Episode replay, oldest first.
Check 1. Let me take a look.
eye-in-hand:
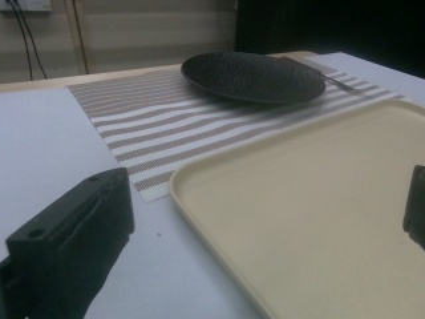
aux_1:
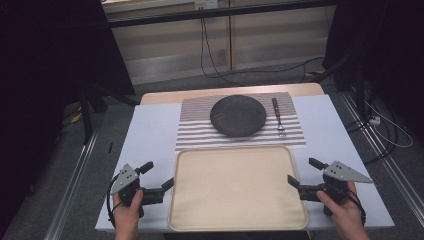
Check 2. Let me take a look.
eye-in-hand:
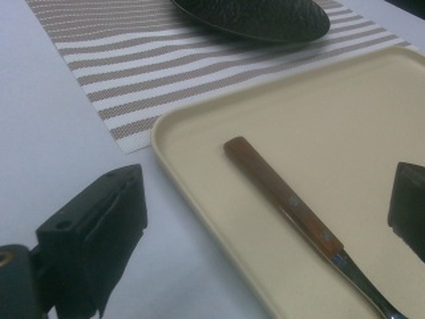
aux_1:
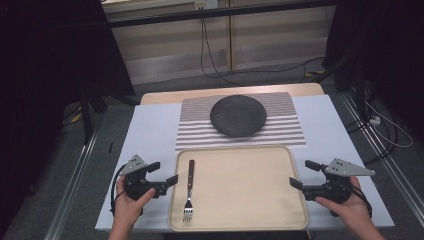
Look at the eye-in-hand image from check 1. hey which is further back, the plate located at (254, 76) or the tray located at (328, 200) Of the plate located at (254, 76) and the tray located at (328, 200), the camera is farther from the plate.
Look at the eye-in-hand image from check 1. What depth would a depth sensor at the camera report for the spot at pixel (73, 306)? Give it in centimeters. The range from the camera to the spot at pixel (73, 306) is 6.7 centimetres.
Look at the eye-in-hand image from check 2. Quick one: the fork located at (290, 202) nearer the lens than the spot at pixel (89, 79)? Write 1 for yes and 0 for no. 1
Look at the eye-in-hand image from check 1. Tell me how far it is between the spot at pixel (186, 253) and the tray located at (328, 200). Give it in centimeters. The distance from the spot at pixel (186, 253) to the tray located at (328, 200) is 12.2 centimetres.
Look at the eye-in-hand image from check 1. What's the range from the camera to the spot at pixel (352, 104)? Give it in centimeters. From the lens, the spot at pixel (352, 104) is about 40.7 centimetres away.
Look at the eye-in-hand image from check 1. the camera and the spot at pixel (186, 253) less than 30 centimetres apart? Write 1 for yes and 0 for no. 1
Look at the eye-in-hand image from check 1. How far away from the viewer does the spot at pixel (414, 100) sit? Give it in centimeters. The distance from the camera to the spot at pixel (414, 100) is 43.7 centimetres.
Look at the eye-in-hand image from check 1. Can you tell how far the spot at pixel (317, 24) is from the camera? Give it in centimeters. The distance between the lens and the spot at pixel (317, 24) is 118.5 centimetres.
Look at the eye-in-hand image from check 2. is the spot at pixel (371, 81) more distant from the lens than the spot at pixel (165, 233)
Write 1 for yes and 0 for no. 1
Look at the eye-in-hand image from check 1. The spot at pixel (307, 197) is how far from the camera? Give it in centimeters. The spot at pixel (307, 197) sits 22.9 centimetres from the camera.
